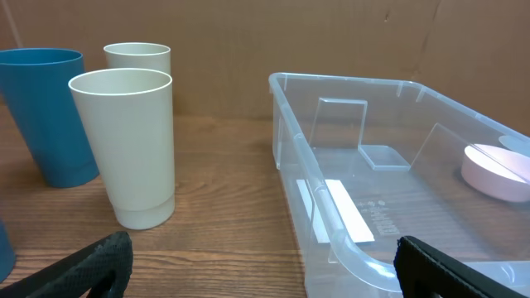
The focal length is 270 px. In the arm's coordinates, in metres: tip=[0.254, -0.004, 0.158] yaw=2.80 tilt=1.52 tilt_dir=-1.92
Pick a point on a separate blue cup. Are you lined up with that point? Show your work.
Separate blue cup: at (37, 69)
Spot straight below the gripper: below the picture
Offset right in the picture ≈ -0.238 m
Offset up in the picture ≈ 0.217 m
Picture right, in the arm's axes = (cos(yaw), sin(yaw)) = (cos(2.80), sin(2.80)) = (-0.942, 0.335)
Picture up, in the arm's axes = (-sin(yaw), cos(yaw)) = (-0.335, -0.942)
Move = offset right · picture right + offset up · picture up = -0.238 · (-0.942, 0.335) + 0.217 · (-0.335, -0.942) = (0.152, -0.284) m
Goal = tip + move = (0.254, -0.004) + (0.152, -0.284) = (0.406, -0.288) m
Distance to move = √(0.152² + (-0.284)²) = 0.322 m
Lined up (within 0.02 m)? 0.322 ≥ 0.02, so no
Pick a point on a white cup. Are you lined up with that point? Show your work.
White cup: at (122, 95)
Spot straight below the gripper: below the picture
Offset right in the picture ≈ -0.119 m
Offset up in the picture ≈ 0.150 m
Picture right, in the arm's axes = (cos(yaw), sin(yaw)) = (cos(2.80), sin(2.80)) = (-0.942, 0.335)
Picture up, in the arm's axes = (-sin(yaw), cos(yaw)) = (-0.335, -0.942)
Move = offset right · picture right + offset up · picture up = -0.119 · (-0.942, 0.335) + 0.150 · (-0.335, -0.942) = (0.062, -0.181) m
Goal = tip + move = (0.254, -0.004) + (0.062, -0.181) = (0.316, -0.185) m
Distance to move = √(0.062² + (-0.181)²) = 0.191 m
Lined up (within 0.02 m)? 0.191 ≥ 0.02, so no
